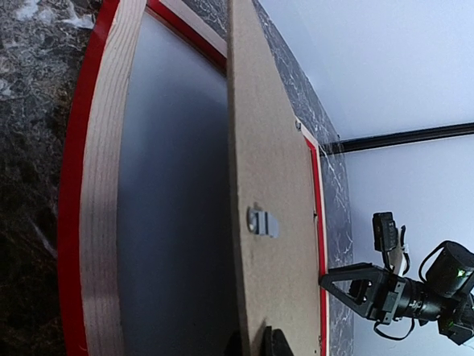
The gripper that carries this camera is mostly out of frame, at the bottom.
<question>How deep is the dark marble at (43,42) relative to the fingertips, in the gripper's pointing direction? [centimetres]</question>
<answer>To be level with the dark marble at (43,42), the gripper must still advance 3.4 centimetres.</answer>
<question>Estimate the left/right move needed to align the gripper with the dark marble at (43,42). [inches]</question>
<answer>To line the gripper up with the dark marble at (43,42), it needs to move 3.4 inches to the left.</answer>
